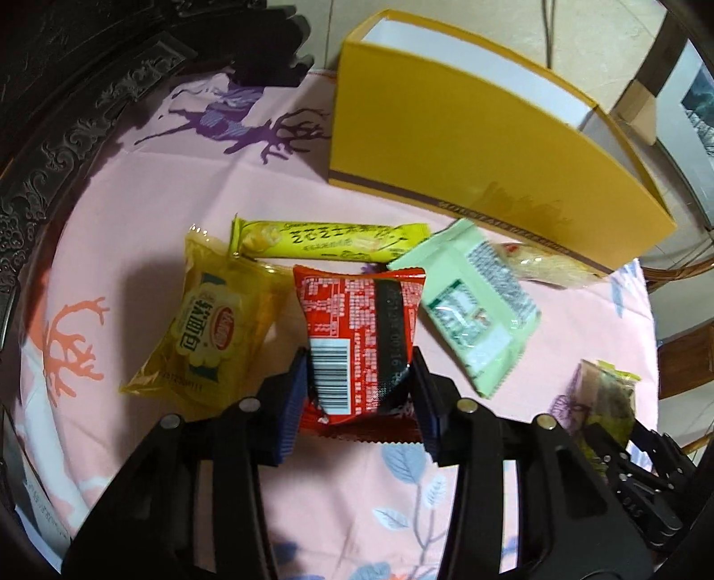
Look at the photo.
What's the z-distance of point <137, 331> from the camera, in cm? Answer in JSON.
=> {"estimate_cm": 14.1}
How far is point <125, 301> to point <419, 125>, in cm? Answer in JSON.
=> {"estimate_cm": 23.0}
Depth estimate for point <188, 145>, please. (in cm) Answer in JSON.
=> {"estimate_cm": 21.2}
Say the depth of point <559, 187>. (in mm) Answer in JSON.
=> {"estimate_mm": 149}
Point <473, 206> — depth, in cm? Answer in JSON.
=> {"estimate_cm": 19.3}
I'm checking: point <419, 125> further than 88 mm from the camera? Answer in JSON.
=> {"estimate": true}
